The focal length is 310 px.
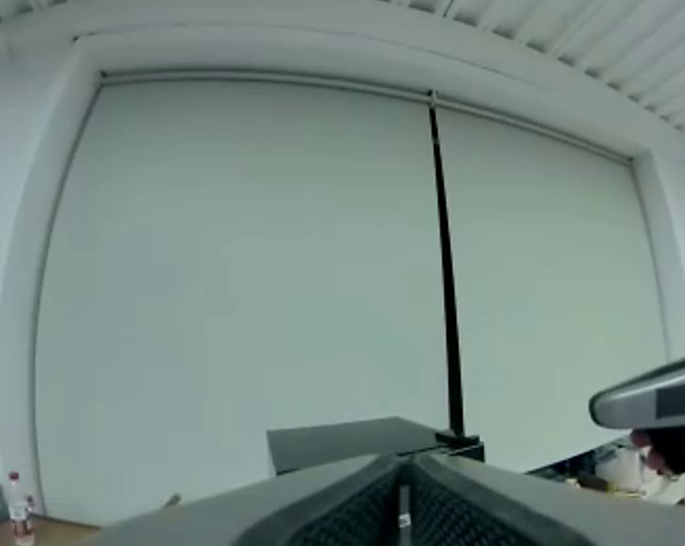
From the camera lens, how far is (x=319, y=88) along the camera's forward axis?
5.129 ft

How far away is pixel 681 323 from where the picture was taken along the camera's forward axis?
1.398 meters

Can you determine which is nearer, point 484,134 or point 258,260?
point 258,260

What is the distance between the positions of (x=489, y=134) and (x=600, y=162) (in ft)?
3.355

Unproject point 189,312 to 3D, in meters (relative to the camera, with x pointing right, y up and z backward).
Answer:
(-0.598, -0.147, -1.205)

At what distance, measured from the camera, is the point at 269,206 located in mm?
1358

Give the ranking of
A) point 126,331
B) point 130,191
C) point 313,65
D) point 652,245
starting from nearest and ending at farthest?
point 126,331 < point 130,191 < point 313,65 < point 652,245

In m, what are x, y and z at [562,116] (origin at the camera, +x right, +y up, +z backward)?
(1.350, 1.045, -1.614)

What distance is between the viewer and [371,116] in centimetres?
156.1

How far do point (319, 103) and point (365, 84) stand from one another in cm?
27.4

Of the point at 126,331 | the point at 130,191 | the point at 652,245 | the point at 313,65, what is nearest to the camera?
the point at 126,331

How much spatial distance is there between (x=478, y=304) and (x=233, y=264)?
1.074 meters

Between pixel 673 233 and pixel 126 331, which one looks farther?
pixel 673 233

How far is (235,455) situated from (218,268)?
0.722 meters

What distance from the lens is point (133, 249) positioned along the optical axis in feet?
4.045

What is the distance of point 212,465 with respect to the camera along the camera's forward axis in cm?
106.7

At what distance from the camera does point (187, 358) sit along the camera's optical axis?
3.805ft

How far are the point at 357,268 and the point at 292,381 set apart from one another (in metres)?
0.530

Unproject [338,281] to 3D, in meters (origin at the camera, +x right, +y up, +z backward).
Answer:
(-0.019, -0.034, -1.316)

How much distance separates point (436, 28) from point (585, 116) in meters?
1.113

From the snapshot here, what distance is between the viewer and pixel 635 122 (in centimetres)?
164.7

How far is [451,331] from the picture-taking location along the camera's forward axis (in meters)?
1.313

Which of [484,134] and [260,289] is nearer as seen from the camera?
[260,289]
